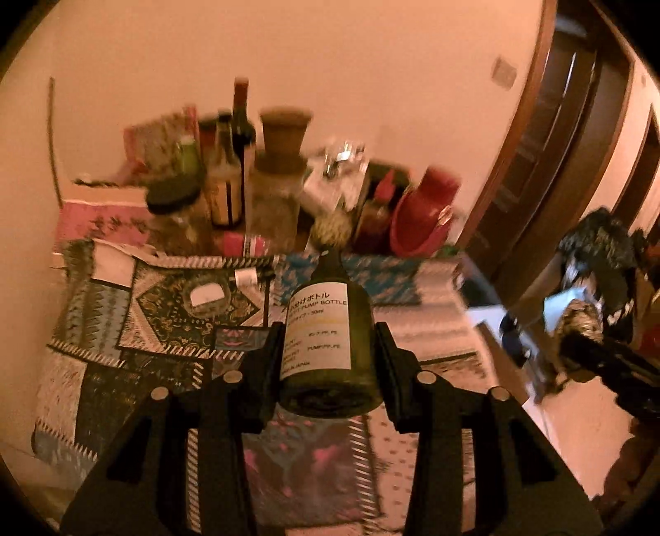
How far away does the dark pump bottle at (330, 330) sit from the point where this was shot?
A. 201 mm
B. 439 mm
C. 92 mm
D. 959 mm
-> C
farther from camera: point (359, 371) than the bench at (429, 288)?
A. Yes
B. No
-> B
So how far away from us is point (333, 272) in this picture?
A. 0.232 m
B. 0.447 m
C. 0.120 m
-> C
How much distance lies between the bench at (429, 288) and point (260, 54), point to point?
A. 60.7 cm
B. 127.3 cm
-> A
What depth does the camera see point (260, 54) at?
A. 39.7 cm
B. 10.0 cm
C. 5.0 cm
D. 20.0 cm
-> A
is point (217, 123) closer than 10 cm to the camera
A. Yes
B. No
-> B
